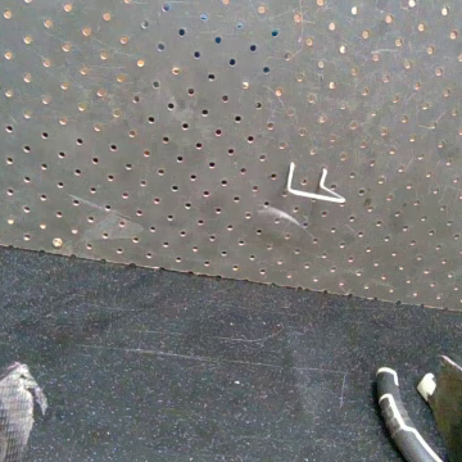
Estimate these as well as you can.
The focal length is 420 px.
From the wrist cam's point of view, where is the pegboard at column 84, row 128 relative to the gripper's aim, horizontally and vertically?
Options: 12.2 centimetres right; 0.3 centimetres up | 12.2 centimetres left; 0.3 centimetres up
Answer: 12.2 centimetres left; 0.3 centimetres up
Would the hand remain short of the pegboard following a 10 centimetres forward move along its axis?
Options: No | Yes
Answer: Yes
